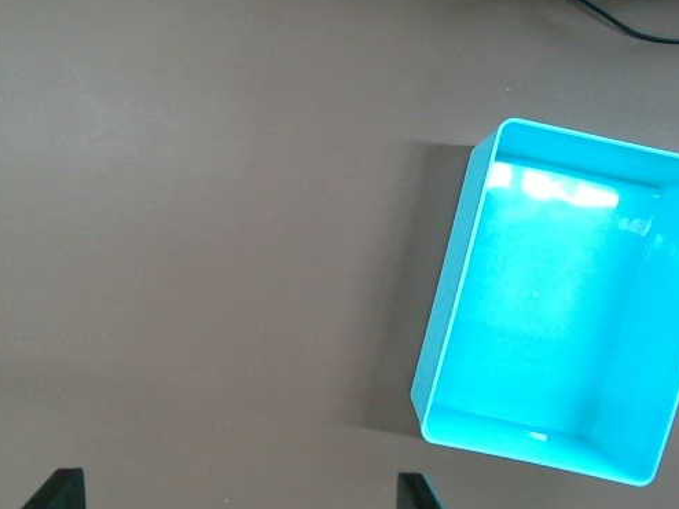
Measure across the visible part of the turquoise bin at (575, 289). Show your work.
Actual size: about 31.8 cm
Edge pixels: (532, 463), (612, 141)
Apparent size = sqrt((612 - 532)^2 + (463 - 141)^2) = 332 px
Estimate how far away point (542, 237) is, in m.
0.598
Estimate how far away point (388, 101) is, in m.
0.589
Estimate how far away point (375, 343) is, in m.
0.622
